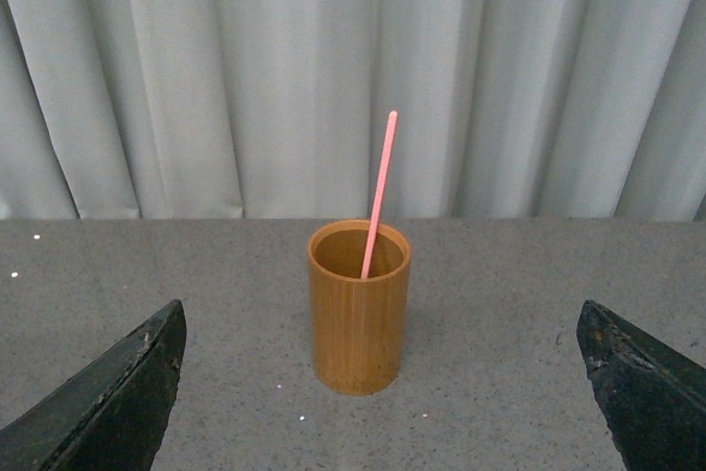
Measure the gap from the fingertips to the holder at column 358, row 327. [inches]
Answer: 10.9 in
how far forward must the claw go to be level with the chopstick at column 378, row 194
[inches]
Answer: 10.8 in
In this picture, the chopstick at column 378, row 194 is left of the gripper or right?
Answer: right
